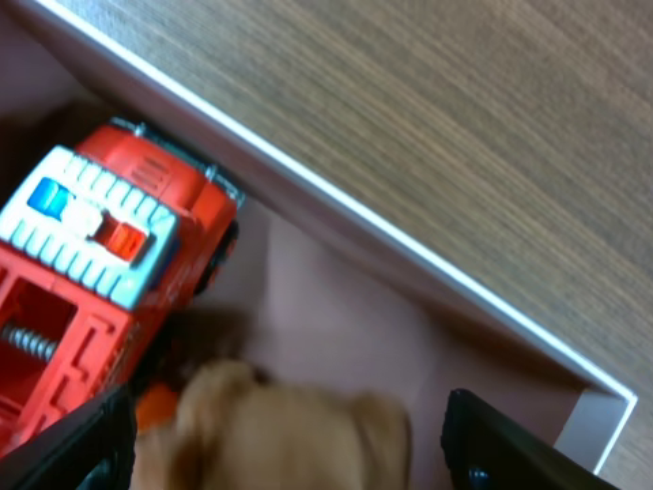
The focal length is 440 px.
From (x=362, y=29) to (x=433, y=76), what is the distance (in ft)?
0.123

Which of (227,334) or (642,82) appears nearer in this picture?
(227,334)

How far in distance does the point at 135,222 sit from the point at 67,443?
5.8 centimetres

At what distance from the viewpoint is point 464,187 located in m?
0.200

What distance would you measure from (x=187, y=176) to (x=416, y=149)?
10.7 cm

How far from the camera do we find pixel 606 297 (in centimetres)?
21.1

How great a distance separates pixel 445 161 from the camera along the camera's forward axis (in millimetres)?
199

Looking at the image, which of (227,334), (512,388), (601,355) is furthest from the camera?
(601,355)

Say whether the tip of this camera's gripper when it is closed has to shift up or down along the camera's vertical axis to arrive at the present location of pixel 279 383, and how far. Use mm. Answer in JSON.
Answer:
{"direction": "down", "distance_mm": 23}

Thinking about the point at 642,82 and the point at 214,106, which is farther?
the point at 642,82

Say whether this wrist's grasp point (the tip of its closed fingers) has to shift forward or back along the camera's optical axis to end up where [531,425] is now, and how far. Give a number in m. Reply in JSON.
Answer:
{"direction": "forward", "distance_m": 0.033}

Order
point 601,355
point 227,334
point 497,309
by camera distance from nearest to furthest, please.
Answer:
point 497,309 < point 227,334 < point 601,355

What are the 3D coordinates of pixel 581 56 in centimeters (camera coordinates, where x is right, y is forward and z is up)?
(11.8, 21.1, 8.8)

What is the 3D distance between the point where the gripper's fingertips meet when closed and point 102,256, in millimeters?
60

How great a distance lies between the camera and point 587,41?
0.212 metres

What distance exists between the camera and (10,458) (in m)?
0.060

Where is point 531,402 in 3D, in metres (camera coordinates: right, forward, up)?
(0.060, 0.133, -0.046)

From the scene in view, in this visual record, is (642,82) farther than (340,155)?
Yes

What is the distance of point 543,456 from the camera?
66 millimetres

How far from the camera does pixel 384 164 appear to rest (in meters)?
0.194

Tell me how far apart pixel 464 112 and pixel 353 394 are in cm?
13.3

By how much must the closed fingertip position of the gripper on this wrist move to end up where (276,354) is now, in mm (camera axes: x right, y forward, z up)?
(-14, 88, -11)

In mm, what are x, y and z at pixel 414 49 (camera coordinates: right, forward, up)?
(39, 197, 87)

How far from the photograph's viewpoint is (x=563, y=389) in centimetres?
12.3

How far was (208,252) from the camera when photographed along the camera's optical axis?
0.147 meters

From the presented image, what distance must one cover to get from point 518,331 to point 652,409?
0.163m

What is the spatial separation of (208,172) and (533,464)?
0.114m
